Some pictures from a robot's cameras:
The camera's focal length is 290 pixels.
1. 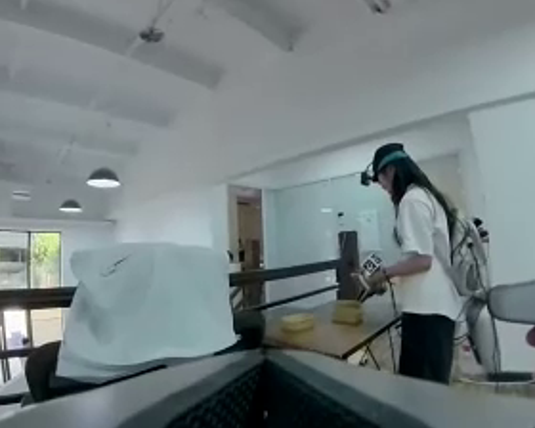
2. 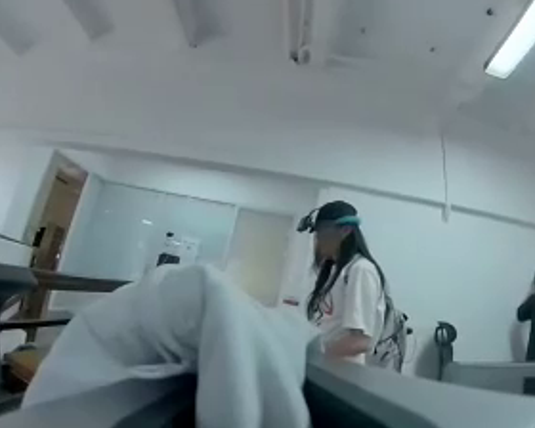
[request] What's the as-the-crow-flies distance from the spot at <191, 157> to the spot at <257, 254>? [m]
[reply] That's roughly 2.31 m.
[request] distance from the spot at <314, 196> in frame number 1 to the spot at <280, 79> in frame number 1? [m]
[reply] About 2.61 m, straight-line.
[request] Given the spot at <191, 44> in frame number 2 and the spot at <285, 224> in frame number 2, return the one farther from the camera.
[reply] Looks like the spot at <285, 224> in frame number 2.
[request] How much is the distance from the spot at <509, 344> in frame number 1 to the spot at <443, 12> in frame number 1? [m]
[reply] They're about 3.09 m apart.
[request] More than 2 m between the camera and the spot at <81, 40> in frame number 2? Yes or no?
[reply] yes
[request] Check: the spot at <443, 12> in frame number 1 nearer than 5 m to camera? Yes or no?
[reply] yes
